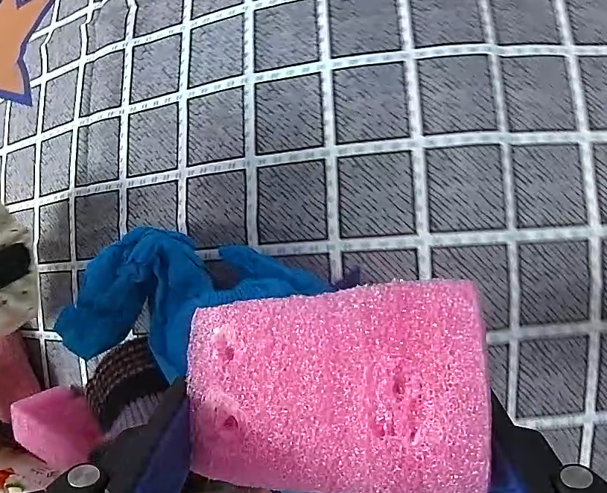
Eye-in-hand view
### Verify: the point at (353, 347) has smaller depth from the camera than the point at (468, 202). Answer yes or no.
Yes.

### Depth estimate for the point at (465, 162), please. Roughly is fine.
7 in.

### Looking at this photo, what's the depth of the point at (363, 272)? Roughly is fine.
8 in.

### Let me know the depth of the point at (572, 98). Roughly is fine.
7 in.

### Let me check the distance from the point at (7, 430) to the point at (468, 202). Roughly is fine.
13 in.

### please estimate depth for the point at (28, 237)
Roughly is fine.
9 in.

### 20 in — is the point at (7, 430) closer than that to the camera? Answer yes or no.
Yes.

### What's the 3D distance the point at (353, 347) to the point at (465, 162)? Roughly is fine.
5 in.

